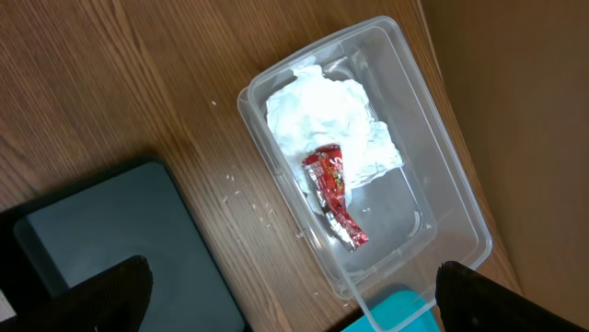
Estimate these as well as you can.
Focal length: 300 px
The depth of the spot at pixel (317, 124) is 38.6 centimetres.
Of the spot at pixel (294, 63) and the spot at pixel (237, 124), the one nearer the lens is the spot at pixel (294, 63).
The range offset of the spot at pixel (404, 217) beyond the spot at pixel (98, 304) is 37.9 centimetres.
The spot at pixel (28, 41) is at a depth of 31.7 centimetres.
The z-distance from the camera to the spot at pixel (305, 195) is 39.2 centimetres.
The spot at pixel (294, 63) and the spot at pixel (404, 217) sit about 28.2 centimetres from each other.
